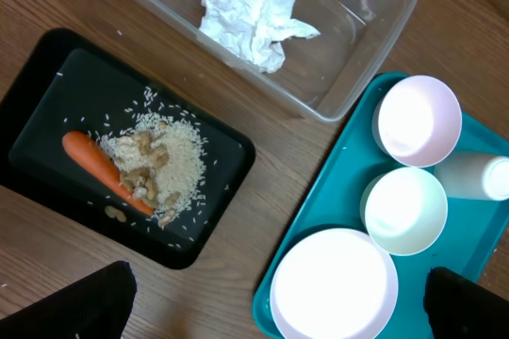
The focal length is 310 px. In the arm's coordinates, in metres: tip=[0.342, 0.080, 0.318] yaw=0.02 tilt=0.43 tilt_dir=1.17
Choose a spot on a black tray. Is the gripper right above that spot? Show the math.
Black tray: pixel (50, 99)
Where the gripper would land: (236, 180)
Gap right in the image ≈ -0.224 m
Gap up in the image ≈ 0.101 m
Image right, in the arm's axes = (cos(yaw), sin(yaw)) = (cos(0.02), sin(0.02)) = (1.000, 0.020)
Image up, in the arm's axes = (-sin(yaw), cos(yaw)) = (-0.020, 1.000)
Move = gap right · image right + gap up · image up = -0.224 · (1.000, 0.020) + 0.101 · (-0.020, 1.000) = (-0.226, 0.097) m
Target = tip + move = (0.342, 0.080) + (-0.226, 0.097) = (0.116, 0.177) m
Length of the move = √((-0.226)² + 0.097²) = 0.246 m
Lined up (within 0.02 m)? 0.246 ≥ 0.02, so no
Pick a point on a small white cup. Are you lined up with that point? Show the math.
Small white cup: pixel (404, 199)
Where the gripper would land: (236, 180)
Gap right in the image ≈ 0.237 m
Gap up in the image ≈ -0.028 m
Image right, in the arm's axes = (cos(yaw), sin(yaw)) = (cos(0.02), sin(0.02)) = (1.000, 0.020)
Image up, in the arm's axes = (-sin(yaw), cos(yaw)) = (-0.020, 1.000)
Move = gap right · image right + gap up · image up = 0.237 · (1.000, 0.020) + (-0.028) · (-0.020, 1.000) = (0.238, -0.023) m
Target = tip + move = (0.342, 0.080) + (0.238, -0.023) = (0.580, 0.057) m
Length of the move = √(0.238² + (-0.023)²) = 0.239 m
Lined up (within 0.02 m)? 0.239 ≥ 0.02, so no
